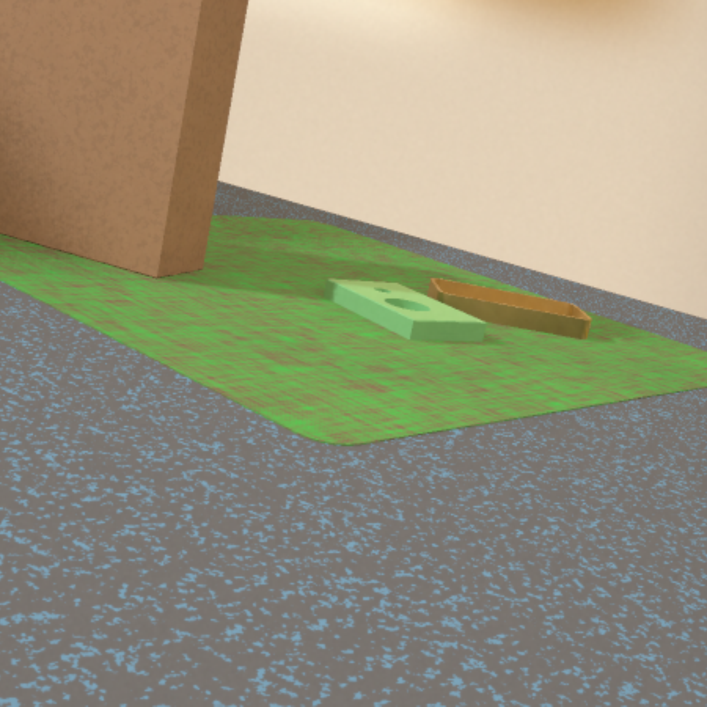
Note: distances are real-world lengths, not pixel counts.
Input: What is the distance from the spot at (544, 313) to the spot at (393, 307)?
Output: ~9.1 centimeters
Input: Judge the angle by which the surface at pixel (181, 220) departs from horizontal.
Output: ~90°
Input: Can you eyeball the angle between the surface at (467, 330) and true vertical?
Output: ~2°
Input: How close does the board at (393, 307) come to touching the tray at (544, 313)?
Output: ~1.2 centimeters
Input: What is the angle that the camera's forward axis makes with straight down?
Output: ~76°
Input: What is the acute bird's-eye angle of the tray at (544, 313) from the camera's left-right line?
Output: ~3°
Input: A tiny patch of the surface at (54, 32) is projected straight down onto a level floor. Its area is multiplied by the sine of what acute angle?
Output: ~0°
